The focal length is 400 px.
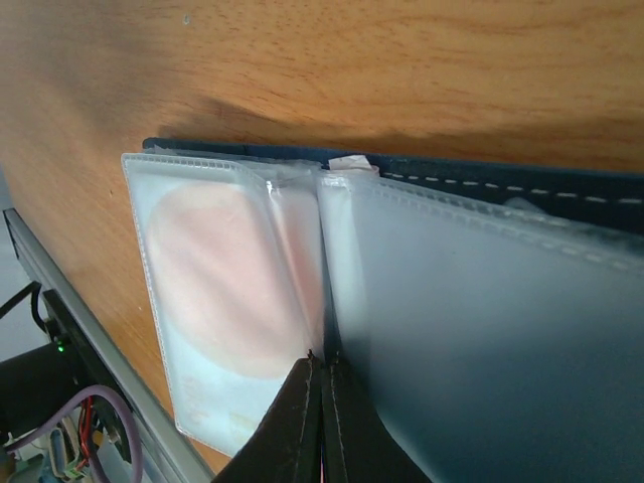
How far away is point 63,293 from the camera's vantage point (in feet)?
1.170

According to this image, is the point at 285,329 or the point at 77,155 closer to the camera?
the point at 285,329

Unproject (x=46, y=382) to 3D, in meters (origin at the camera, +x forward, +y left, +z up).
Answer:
(0.318, 0.221, -0.117)

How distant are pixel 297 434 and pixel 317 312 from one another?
29 mm

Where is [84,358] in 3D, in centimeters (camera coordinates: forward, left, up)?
(32.2, 19.3, -9.9)

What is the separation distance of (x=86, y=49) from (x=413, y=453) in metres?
0.188

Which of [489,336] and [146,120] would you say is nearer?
[489,336]

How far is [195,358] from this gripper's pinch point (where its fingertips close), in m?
0.042

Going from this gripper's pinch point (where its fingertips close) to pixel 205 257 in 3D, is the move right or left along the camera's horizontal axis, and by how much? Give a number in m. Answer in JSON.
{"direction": "left", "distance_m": 0.028}

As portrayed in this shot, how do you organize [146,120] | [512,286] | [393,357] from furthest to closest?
1. [146,120]
2. [393,357]
3. [512,286]

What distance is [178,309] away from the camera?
0.112 metres

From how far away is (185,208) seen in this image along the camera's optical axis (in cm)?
9.4

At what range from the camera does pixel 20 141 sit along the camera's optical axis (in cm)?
32.7

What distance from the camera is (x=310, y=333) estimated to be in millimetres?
87

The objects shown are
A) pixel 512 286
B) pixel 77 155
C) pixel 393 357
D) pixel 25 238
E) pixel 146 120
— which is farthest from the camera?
pixel 25 238

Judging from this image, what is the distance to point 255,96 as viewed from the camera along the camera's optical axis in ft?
0.303

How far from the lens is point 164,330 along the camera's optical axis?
12.0 cm

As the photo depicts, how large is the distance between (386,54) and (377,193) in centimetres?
2.3

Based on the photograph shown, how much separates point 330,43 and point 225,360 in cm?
8.2

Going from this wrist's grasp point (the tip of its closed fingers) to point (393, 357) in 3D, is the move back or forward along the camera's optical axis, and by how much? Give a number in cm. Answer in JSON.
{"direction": "back", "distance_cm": 1.9}

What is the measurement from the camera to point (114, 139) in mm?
168

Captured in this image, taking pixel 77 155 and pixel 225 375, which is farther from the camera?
pixel 77 155

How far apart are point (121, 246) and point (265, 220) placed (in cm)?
15.1

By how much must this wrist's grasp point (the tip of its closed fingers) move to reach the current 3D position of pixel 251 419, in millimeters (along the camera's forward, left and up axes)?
(15, 20, -17)

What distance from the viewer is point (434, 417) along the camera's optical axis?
75 millimetres

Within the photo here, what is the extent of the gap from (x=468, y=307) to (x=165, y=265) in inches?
3.11

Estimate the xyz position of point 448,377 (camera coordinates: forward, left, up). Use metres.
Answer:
(0.070, -0.023, -0.025)
